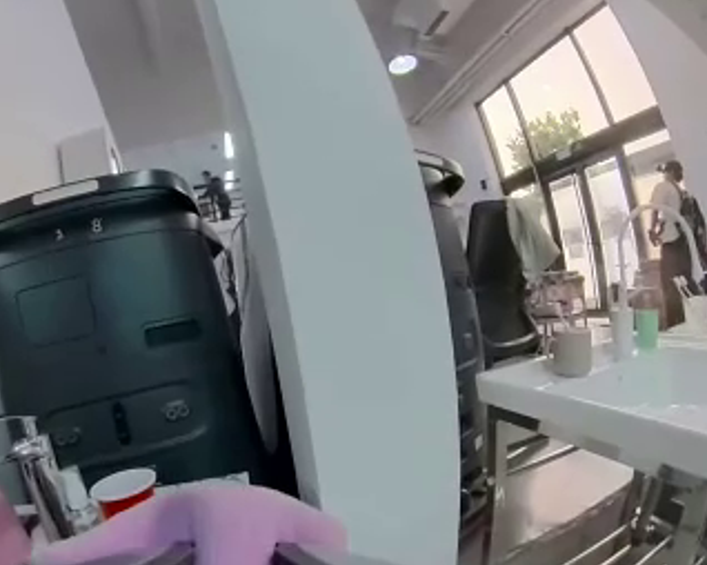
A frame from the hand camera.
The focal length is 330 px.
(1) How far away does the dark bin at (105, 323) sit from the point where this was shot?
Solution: 50.4 centimetres
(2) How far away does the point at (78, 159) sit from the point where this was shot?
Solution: 133.8 centimetres
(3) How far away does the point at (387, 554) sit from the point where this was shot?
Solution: 37.7 centimetres
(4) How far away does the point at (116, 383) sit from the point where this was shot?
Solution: 49.0 centimetres
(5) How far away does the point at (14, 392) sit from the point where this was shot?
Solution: 39.4 centimetres
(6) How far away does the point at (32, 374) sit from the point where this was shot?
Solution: 41.6 centimetres
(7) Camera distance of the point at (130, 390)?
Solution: 50.1 centimetres
